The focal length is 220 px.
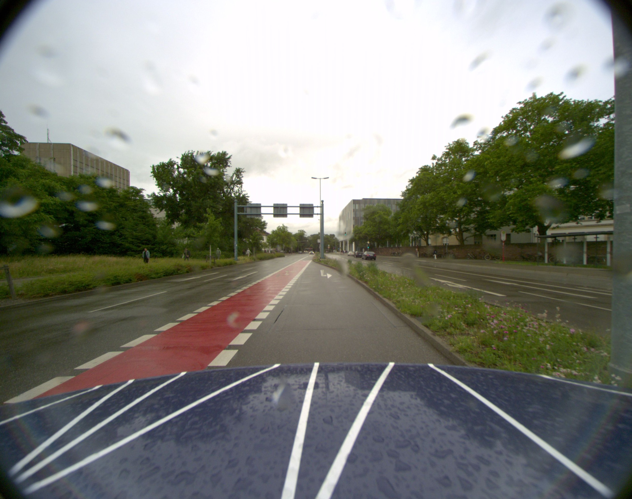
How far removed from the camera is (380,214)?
62564 mm

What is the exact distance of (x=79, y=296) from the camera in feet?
29.1

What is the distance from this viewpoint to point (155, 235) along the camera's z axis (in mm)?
27078

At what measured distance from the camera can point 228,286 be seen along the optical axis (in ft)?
35.7

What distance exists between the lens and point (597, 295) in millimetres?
8467

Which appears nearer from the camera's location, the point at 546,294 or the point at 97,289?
the point at 546,294

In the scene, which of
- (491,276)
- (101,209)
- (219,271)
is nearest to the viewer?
(491,276)

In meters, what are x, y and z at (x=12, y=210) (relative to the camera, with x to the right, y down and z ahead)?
(-10.15, -1.37, 7.38)

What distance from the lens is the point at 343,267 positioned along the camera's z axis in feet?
59.2

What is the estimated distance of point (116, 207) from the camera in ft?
105

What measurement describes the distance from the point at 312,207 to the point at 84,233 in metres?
24.3

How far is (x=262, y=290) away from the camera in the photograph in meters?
9.52

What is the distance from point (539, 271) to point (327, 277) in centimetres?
1532

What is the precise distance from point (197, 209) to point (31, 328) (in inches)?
1202

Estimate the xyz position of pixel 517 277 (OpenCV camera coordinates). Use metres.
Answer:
(12.66, 1.63, 14.01)

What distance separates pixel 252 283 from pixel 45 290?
7.34 meters

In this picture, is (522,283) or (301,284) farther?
(522,283)

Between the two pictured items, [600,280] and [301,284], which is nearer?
[301,284]

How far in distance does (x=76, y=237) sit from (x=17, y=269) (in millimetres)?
13664

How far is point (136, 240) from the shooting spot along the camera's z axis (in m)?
25.7

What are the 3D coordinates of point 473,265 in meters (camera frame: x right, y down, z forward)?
(15.53, 1.38, 22.01)

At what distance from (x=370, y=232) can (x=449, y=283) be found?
52978 millimetres

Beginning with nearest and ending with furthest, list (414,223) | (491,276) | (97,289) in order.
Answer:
(97,289) < (491,276) < (414,223)
